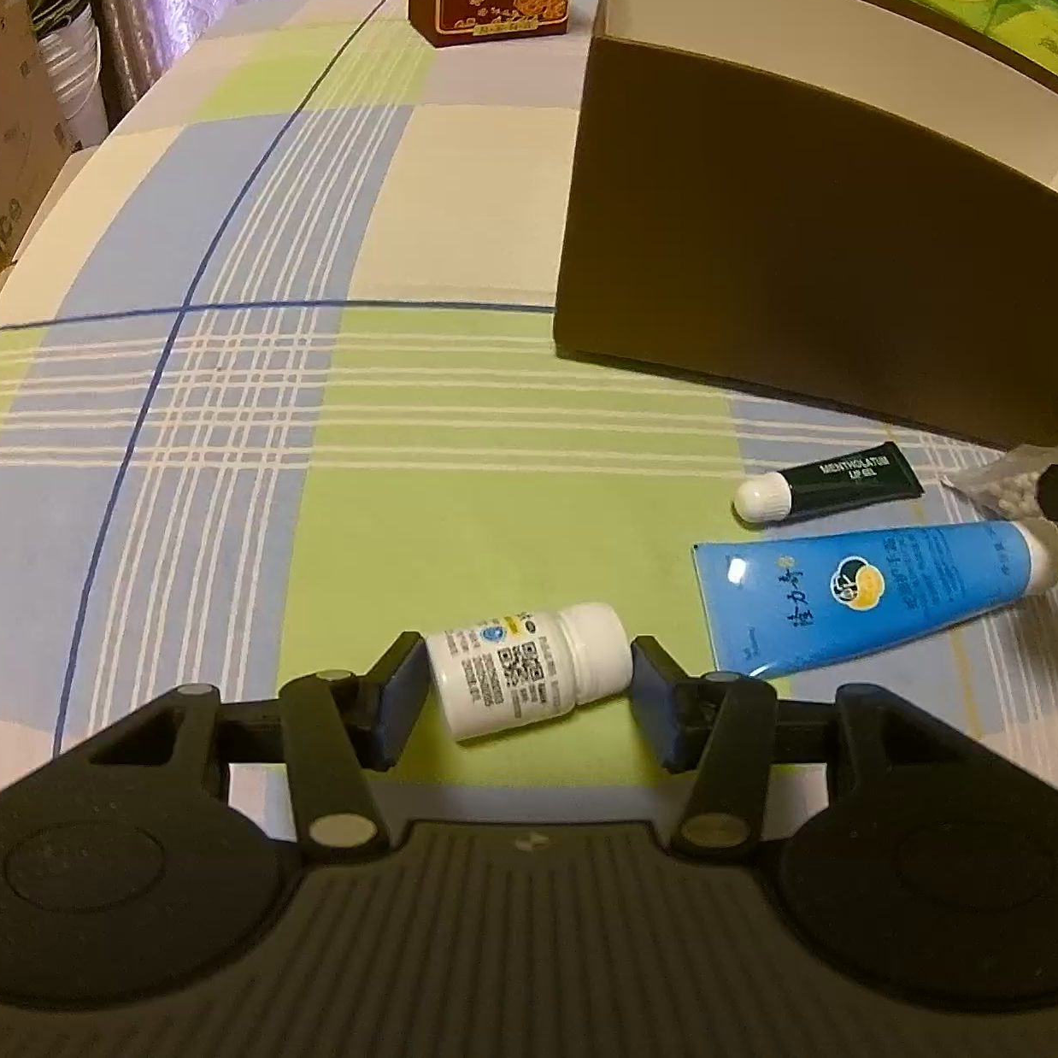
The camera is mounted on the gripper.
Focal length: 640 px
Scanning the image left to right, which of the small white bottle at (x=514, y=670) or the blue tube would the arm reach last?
The blue tube

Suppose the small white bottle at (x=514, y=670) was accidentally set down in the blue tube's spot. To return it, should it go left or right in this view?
Left

